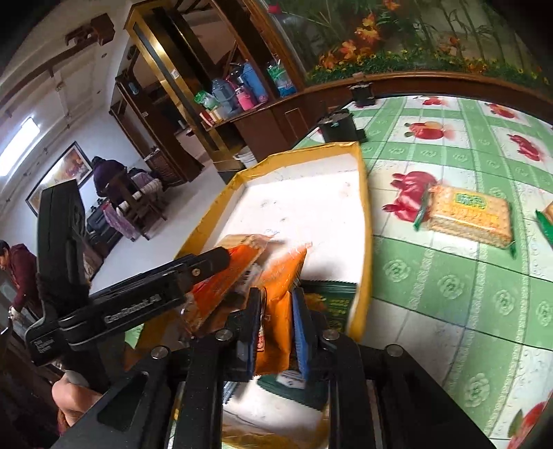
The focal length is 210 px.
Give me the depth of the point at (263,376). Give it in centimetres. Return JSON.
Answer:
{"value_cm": 13}
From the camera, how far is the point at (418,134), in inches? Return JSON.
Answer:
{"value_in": 10}
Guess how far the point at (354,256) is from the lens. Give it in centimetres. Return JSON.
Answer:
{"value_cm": 17}
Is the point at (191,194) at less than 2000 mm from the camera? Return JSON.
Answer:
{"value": false}
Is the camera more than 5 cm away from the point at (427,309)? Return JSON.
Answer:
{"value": true}
